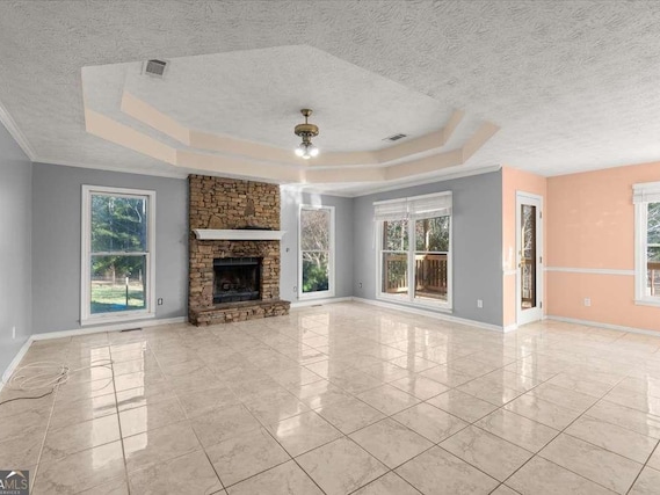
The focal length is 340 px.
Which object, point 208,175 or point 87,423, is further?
point 208,175

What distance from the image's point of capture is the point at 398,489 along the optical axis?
1.81 meters

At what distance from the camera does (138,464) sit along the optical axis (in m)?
2.01

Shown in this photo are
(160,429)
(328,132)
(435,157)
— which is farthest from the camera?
(435,157)

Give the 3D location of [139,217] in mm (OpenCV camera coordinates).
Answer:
(-3002, -475, 5385)

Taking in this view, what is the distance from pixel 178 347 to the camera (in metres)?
4.26

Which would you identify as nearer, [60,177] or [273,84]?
[273,84]

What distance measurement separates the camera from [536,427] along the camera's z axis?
2438mm

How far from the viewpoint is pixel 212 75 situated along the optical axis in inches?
119

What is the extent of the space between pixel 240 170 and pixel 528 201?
4.73 m

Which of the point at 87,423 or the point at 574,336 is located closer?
the point at 87,423

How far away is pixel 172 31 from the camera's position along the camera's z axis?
1.87 meters

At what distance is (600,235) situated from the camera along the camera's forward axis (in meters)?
5.41

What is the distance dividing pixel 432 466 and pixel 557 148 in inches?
158

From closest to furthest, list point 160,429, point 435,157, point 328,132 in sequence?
point 160,429 → point 328,132 → point 435,157

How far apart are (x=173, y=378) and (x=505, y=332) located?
14.6 feet

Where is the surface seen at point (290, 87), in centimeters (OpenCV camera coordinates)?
(-37, -151, 325)

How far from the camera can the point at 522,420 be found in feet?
8.32

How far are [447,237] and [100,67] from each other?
5.25 m

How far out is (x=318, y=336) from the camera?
481 centimetres

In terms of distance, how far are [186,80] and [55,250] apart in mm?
3286

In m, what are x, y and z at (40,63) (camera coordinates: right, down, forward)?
(-1.87, -1.19, 2.19)

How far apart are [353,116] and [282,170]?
91.1 inches
